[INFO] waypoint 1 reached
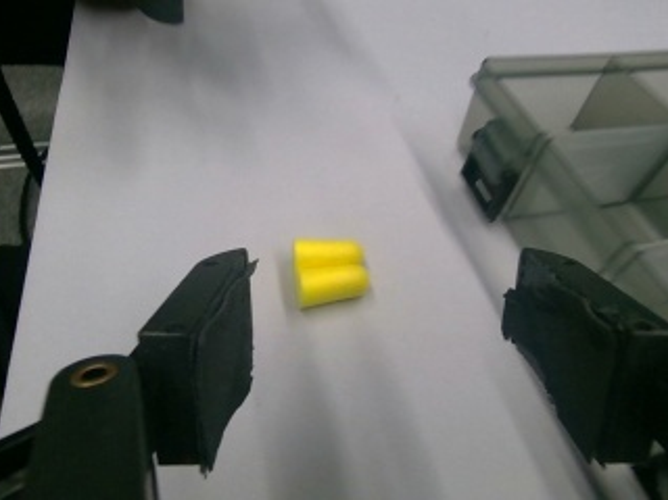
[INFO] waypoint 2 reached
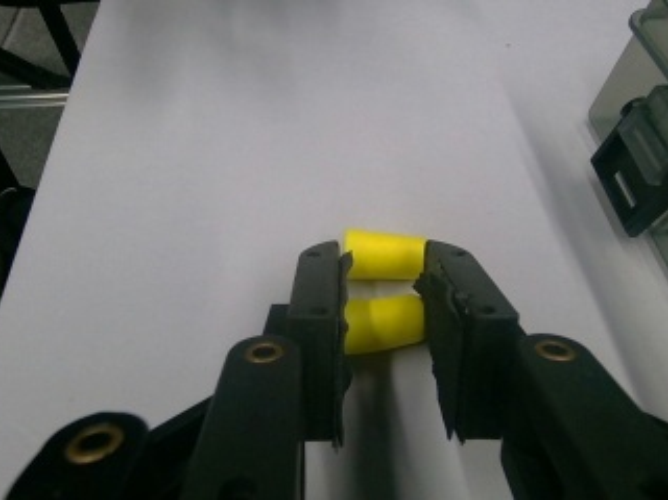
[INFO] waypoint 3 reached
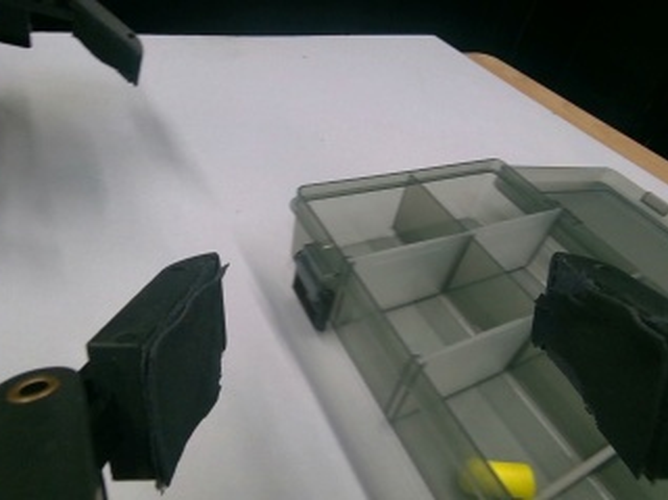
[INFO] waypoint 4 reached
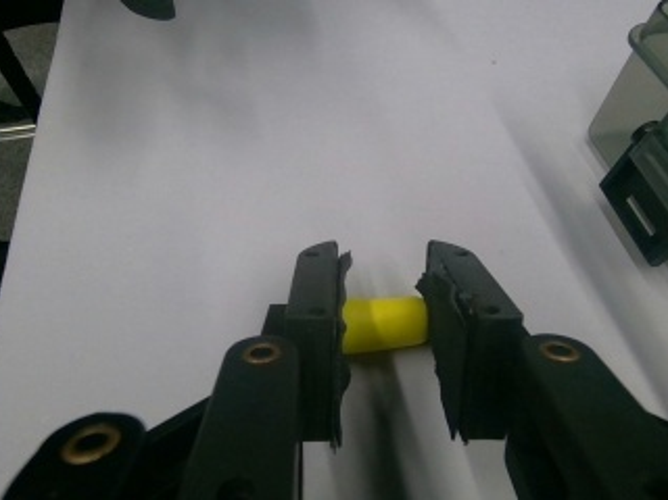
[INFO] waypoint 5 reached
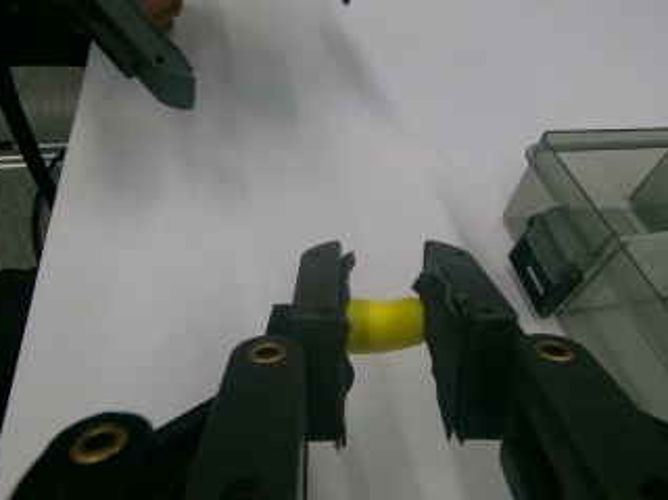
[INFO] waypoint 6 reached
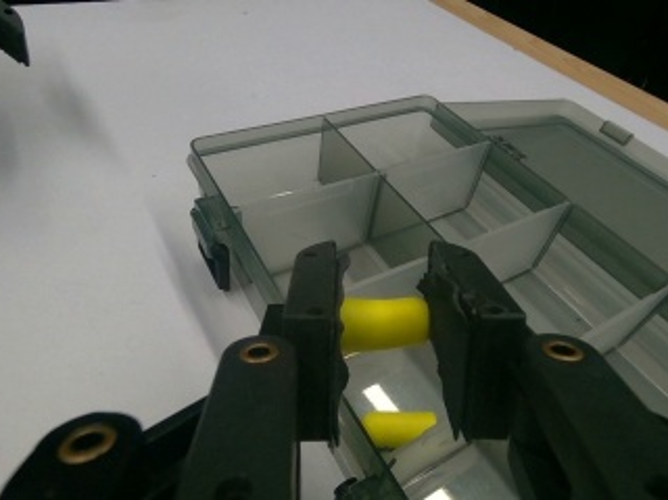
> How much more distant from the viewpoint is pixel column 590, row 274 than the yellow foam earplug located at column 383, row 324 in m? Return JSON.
{"estimate_m": 0.096}
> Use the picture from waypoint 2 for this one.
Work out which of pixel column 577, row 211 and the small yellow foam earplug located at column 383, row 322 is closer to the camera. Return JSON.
{"estimate": "small yellow foam earplug located at column 383, row 322"}
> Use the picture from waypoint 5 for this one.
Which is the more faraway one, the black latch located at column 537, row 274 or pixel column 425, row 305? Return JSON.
{"estimate": "black latch located at column 537, row 274"}
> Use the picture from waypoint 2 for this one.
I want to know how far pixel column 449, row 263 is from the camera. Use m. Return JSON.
{"estimate_m": 0.087}
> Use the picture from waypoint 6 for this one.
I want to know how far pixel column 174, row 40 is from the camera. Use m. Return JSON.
{"estimate_m": 0.356}
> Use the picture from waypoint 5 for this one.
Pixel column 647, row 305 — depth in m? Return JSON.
{"estimate_m": 0.119}
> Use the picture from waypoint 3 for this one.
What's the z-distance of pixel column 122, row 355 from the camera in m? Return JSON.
{"estimate_m": 0.063}
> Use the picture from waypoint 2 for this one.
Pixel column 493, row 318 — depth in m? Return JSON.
{"estimate_m": 0.069}
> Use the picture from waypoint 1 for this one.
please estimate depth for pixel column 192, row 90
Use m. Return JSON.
{"estimate_m": 0.226}
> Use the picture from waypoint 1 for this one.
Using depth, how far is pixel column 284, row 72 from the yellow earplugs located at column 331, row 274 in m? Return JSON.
{"estimate_m": 0.141}
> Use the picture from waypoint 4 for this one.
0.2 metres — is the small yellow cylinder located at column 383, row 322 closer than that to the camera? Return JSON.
{"estimate": true}
